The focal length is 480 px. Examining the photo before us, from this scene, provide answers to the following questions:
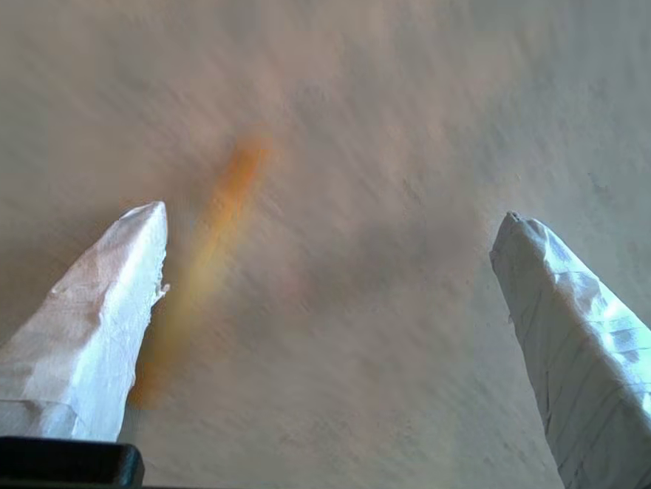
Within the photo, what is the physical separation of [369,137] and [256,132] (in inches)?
1.17

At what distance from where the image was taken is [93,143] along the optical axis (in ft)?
0.393

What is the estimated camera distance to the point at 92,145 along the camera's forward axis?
0.120 metres

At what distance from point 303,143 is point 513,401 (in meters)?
0.099

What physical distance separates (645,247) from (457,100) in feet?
0.228

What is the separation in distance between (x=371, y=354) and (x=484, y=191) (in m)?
0.055

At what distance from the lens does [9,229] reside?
121 mm

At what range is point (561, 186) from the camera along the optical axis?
0.446 ft

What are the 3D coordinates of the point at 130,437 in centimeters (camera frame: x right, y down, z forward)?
(-5.8, 5.7, 13.6)

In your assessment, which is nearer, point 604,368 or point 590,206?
point 604,368

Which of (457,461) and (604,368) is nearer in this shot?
(604,368)

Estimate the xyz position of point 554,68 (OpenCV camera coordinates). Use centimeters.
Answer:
(5.9, -4.6, 12.9)

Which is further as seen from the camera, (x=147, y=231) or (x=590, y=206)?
(x=590, y=206)

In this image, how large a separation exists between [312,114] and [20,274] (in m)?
0.091

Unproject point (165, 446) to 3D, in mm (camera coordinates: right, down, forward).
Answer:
(-48, 60, 138)

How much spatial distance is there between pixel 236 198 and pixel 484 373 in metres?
0.089

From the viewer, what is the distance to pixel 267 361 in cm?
13.7

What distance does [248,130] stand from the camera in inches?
4.87

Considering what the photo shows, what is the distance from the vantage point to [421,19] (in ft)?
0.404

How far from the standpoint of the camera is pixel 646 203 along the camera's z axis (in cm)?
13.9

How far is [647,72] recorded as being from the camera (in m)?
0.132
